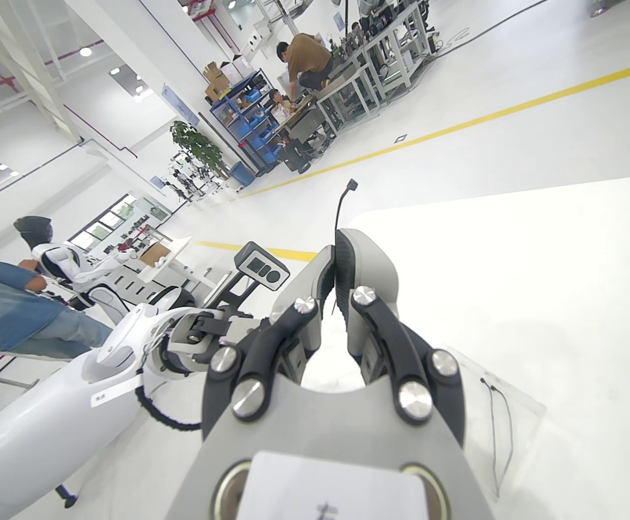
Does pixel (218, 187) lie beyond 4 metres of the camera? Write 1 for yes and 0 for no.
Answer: 1
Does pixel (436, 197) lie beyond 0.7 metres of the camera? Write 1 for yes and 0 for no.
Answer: 1
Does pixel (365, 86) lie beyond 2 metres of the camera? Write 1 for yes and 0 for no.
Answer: 1
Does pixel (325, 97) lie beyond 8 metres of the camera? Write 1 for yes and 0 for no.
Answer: 0
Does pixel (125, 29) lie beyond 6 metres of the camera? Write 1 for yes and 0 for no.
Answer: 0
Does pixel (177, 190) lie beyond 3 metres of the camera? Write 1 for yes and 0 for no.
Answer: 1
